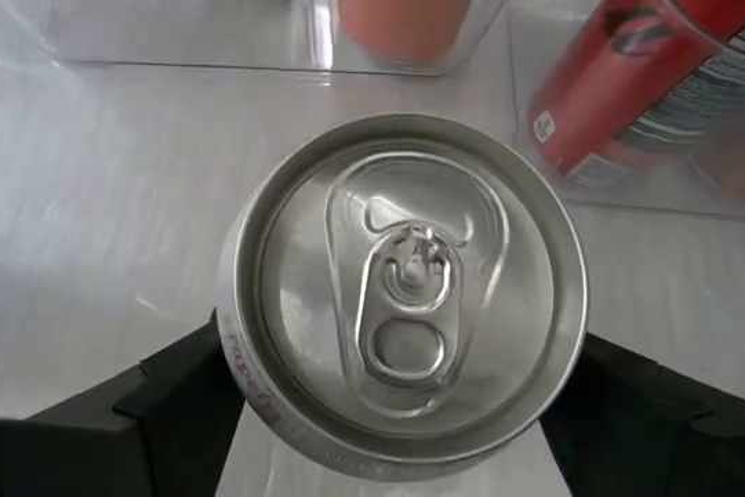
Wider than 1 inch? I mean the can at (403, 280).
yes
